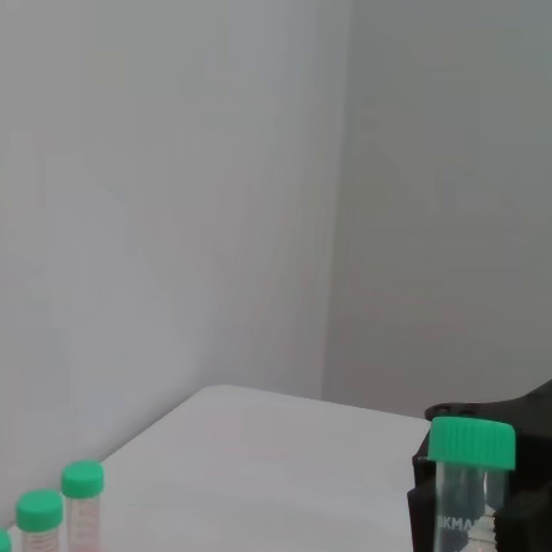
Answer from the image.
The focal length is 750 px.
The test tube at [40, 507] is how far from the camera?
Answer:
About 0.35m.
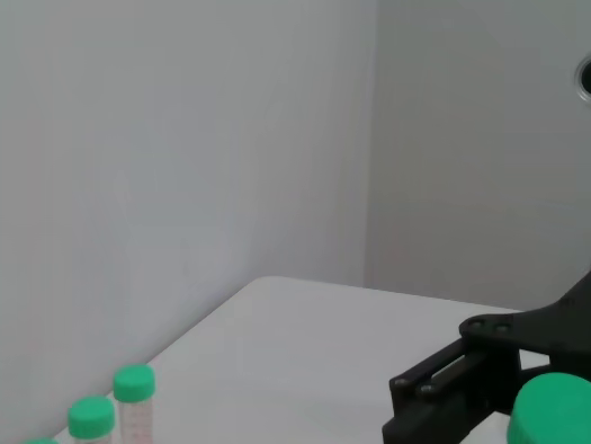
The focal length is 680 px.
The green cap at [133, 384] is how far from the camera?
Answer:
About 0.35m.
